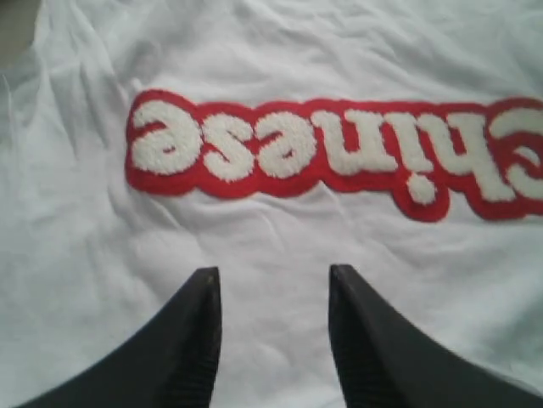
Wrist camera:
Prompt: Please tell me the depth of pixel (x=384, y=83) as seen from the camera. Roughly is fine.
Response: approx. 30 centimetres

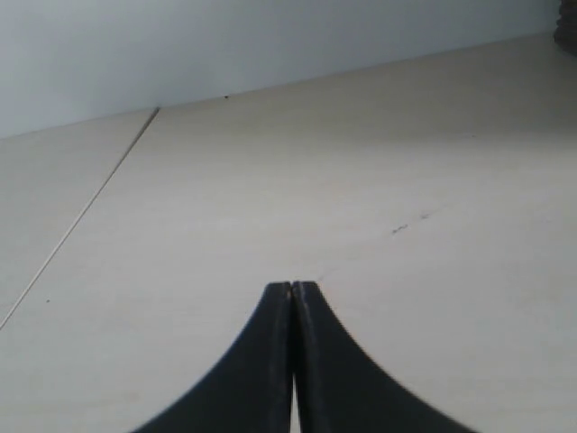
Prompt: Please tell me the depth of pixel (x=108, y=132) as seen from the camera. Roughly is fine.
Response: approx. 70 centimetres

